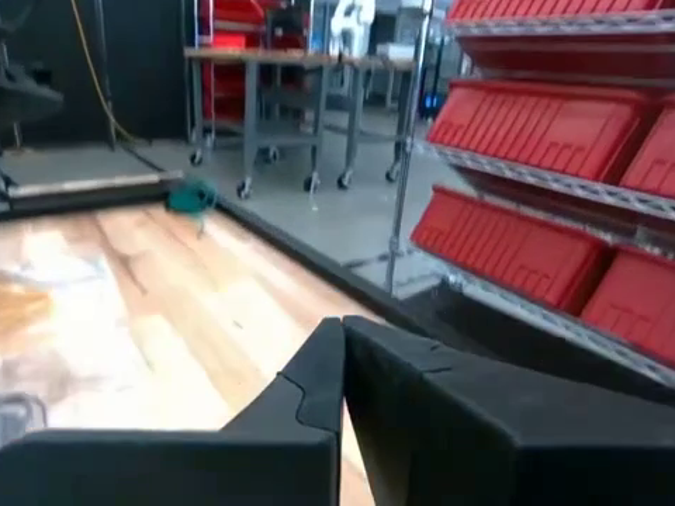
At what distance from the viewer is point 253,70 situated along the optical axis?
3097 millimetres

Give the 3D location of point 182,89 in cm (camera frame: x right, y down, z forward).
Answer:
(-156.4, -164.4, 444.3)

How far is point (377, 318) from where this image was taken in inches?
17.89

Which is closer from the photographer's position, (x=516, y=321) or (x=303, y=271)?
(x=303, y=271)

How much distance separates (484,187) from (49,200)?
118.5cm

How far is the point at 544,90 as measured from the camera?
120.7 centimetres

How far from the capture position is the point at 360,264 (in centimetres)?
239.6

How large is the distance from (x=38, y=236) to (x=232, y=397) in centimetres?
40.9

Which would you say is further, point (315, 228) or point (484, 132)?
point (315, 228)

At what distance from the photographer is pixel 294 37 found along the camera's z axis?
3.367 m

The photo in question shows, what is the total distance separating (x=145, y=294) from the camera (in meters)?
0.452

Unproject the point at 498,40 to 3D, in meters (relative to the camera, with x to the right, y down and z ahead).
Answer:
(0.410, -0.547, 1.205)

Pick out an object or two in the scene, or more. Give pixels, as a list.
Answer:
- tan bands [16,304]

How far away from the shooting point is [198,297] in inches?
18.01

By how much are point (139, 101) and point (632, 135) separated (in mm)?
4314

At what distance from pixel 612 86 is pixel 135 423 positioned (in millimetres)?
1253

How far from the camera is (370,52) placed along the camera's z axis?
3130 millimetres

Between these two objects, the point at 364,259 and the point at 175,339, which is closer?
the point at 175,339
